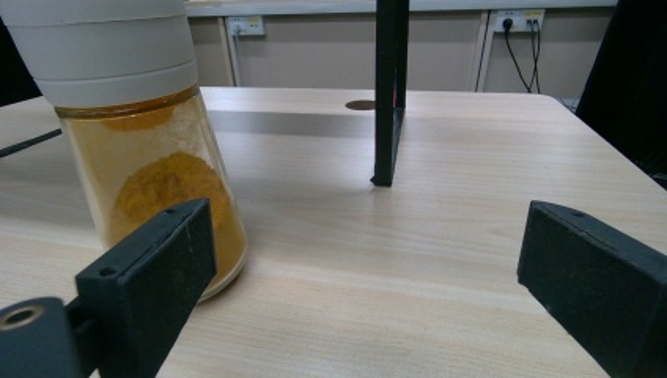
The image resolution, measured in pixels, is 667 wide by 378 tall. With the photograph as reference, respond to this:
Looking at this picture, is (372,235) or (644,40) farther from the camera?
(644,40)

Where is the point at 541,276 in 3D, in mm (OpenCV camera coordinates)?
(55, 22, 88)

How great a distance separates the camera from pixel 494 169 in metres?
0.32

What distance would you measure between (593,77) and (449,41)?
551 millimetres

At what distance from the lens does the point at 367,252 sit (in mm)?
226

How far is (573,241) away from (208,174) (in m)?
0.16

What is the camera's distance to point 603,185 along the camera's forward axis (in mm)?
288

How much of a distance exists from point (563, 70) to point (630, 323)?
5.510 ft

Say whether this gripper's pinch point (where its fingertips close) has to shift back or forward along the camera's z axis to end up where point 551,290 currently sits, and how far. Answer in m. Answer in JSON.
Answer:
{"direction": "back", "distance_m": 0.027}

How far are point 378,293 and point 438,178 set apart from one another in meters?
0.15

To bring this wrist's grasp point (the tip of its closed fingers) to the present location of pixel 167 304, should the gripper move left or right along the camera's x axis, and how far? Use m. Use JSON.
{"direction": "left", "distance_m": 0.043}

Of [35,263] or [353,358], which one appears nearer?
[353,358]

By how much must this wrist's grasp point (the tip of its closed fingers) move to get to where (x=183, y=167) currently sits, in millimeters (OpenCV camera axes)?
(-81, -19, 52)

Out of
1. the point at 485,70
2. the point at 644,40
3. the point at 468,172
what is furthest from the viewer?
the point at 485,70

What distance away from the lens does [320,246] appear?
0.766 ft

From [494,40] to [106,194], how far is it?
1588 mm

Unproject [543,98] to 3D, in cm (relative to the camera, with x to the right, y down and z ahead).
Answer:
(31.6, -13.8, 50.7)

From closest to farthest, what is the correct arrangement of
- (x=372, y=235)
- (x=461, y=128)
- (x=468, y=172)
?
(x=372, y=235), (x=468, y=172), (x=461, y=128)

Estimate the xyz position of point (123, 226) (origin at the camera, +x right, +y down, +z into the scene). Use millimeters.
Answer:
(-100, 17, 163)

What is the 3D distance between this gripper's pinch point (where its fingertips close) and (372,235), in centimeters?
13.3

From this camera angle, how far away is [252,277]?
0.21m

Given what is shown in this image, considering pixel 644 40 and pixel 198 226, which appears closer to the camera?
pixel 198 226

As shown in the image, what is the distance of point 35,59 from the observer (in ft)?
0.43

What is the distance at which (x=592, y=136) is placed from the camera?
0.38 meters

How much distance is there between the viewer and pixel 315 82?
1.65 m

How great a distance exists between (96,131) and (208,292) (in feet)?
0.31

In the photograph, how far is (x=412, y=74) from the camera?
5.023 feet
